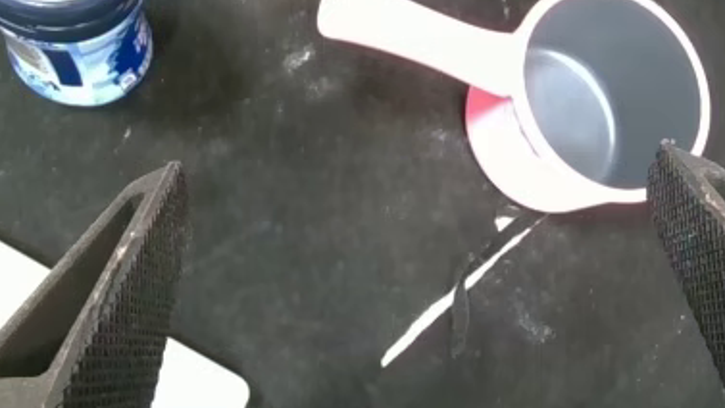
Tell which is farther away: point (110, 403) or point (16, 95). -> point (16, 95)
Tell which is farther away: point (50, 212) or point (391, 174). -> point (391, 174)
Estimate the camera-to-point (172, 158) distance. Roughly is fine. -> 24 cm
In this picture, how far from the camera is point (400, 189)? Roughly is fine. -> 26 cm
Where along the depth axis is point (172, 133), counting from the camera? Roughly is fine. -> 24 cm
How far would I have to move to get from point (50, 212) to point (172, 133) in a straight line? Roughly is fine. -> 5 cm
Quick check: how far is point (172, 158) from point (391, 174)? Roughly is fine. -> 9 cm
